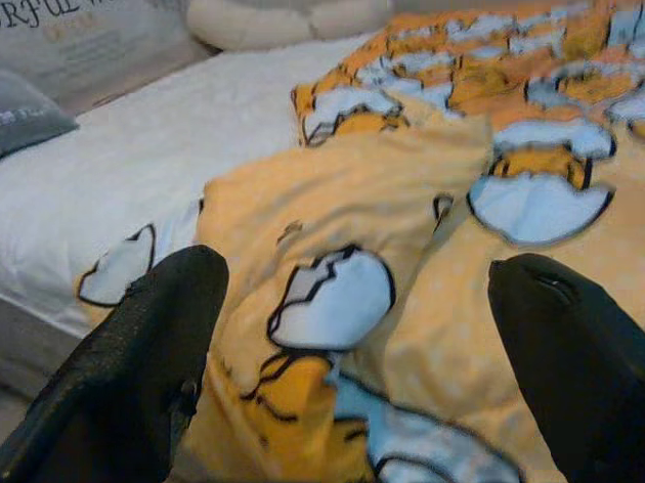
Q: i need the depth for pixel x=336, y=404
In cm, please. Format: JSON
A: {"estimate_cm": 31.5}
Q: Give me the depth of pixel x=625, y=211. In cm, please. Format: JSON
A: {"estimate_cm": 35.9}
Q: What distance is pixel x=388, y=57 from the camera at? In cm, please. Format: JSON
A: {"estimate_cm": 94.9}
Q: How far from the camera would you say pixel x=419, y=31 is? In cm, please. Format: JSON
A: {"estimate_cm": 110.5}
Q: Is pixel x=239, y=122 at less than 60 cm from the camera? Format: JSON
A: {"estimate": false}
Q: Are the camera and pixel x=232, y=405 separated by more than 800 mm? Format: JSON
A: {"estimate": false}
